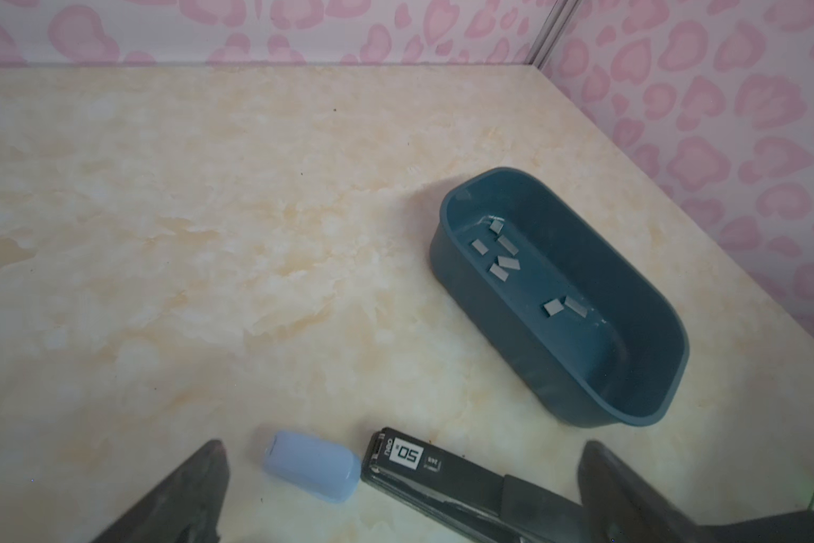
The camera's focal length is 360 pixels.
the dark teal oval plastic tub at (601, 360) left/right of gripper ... right
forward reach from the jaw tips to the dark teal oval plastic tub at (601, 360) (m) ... 0.220
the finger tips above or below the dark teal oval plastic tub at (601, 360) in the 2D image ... below
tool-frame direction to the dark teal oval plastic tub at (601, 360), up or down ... down
